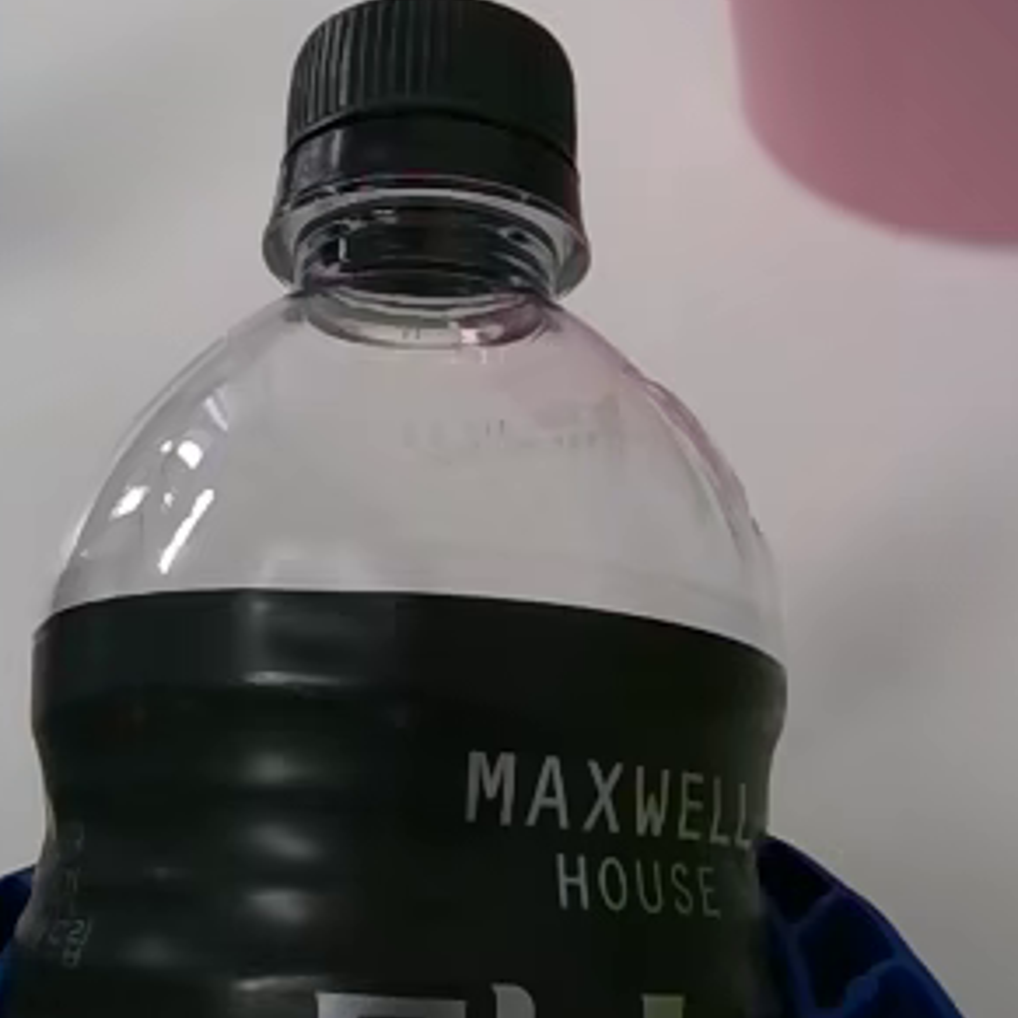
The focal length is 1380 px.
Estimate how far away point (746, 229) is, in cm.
34.4
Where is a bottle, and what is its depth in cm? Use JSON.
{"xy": [386, 1002], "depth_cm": 9.0}
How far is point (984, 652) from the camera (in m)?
0.255
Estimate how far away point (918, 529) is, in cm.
27.5
